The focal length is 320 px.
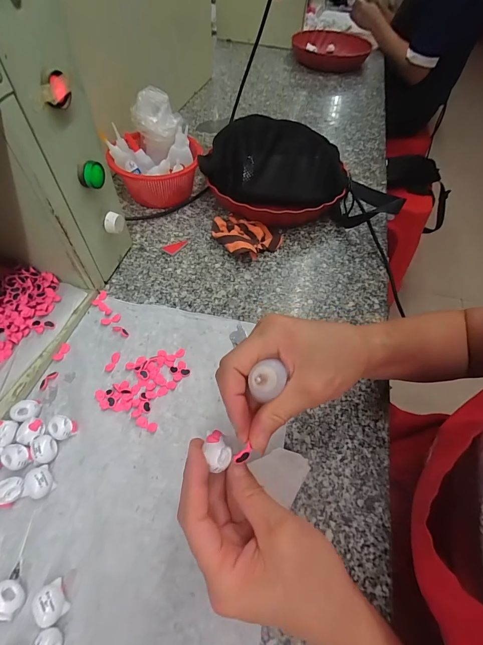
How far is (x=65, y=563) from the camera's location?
26.8cm

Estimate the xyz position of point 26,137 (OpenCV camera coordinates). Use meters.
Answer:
(-0.186, -0.160, 0.273)

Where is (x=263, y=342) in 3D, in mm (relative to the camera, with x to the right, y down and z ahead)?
(14, 13, 203)

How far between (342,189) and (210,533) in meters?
0.512

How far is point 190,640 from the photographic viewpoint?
0.245m

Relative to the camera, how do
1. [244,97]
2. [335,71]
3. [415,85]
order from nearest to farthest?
[244,97] → [335,71] → [415,85]

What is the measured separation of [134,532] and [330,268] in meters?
0.409

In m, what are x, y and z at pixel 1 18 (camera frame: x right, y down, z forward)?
(-0.174, -0.220, 0.229)

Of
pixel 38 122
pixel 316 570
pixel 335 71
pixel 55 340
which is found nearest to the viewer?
pixel 316 570

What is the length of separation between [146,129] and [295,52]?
2.590 feet

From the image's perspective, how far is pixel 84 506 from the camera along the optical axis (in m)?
0.289

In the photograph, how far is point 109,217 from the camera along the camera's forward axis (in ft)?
1.290

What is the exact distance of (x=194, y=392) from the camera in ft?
1.180

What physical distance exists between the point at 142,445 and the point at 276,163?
469mm

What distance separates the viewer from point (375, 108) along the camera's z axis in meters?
0.821

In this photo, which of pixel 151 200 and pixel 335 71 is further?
pixel 335 71

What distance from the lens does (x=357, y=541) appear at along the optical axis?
0.941 feet

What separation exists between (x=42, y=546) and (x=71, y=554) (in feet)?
0.090

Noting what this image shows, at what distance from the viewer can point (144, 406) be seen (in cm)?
34.3

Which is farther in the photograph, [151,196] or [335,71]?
[335,71]

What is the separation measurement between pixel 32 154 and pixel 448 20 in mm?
1402

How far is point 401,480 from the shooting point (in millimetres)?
357

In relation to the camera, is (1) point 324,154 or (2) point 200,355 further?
(1) point 324,154
